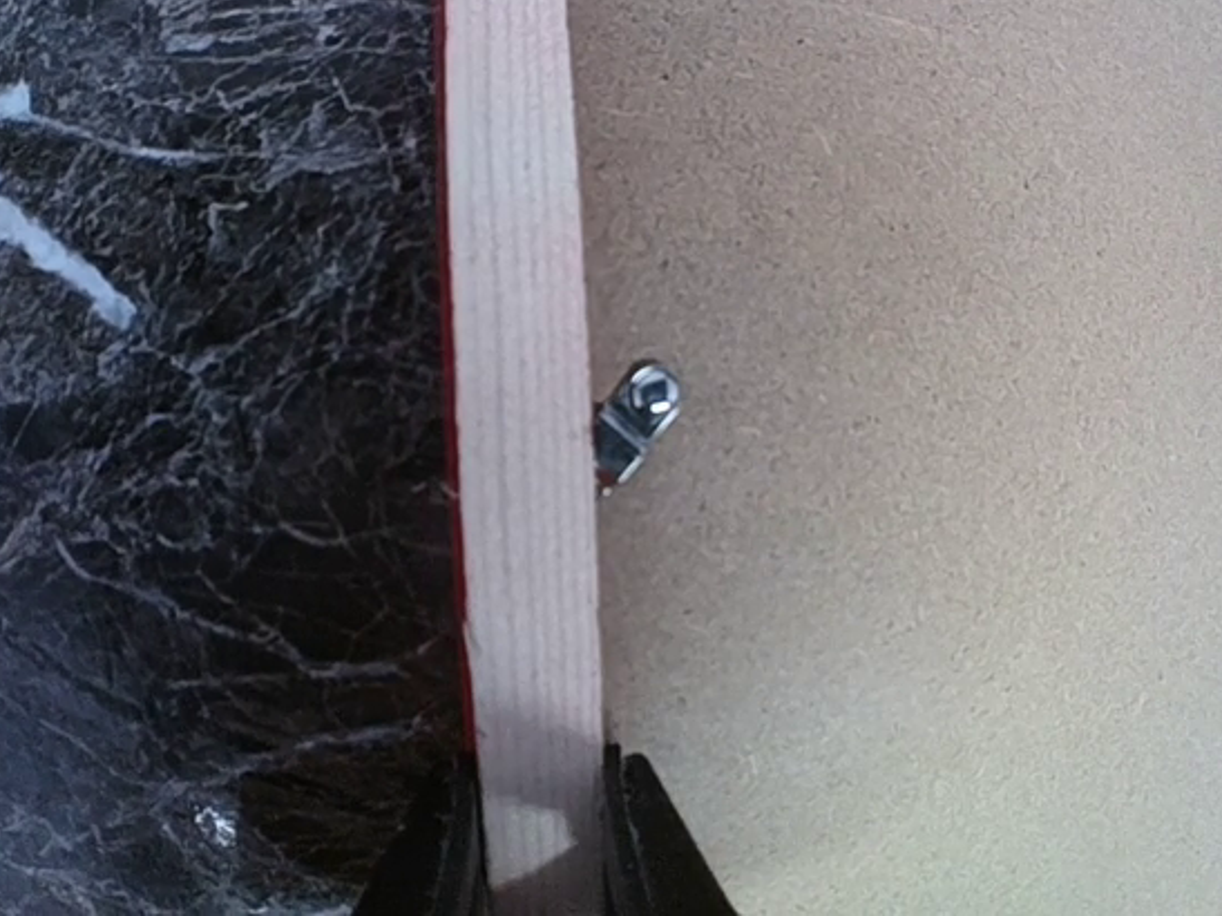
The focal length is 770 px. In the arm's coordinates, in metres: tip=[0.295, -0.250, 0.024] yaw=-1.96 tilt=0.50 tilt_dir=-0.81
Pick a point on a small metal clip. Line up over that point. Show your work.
Small metal clip: pixel (640, 412)
Spot straight below the gripper: (521, 749)
Error right in the image ≈ 0.013 m
Error up in the image ≈ 0.050 m
Image right, in the arm's axes = (cos(yaw), sin(yaw)) = (cos(-1.96), sin(-1.96)) = (-0.379, -0.925)
Image up, in the arm's axes = (-sin(yaw), cos(yaw)) = (0.925, -0.379)
Move = error right × image right + error up × image up = 0.013 × (-0.379, -0.925) + 0.050 × (0.925, -0.379) = (0.041, -0.031) m
Target = tip + move = (0.295, -0.250) + (0.041, -0.031) = (0.336, -0.281) m
Length of the move = √(0.041² + (-0.031)²) = 0.051 m
Lined up to begin with (within 0.02 m)? 0.051 ≥ 0.02, so no
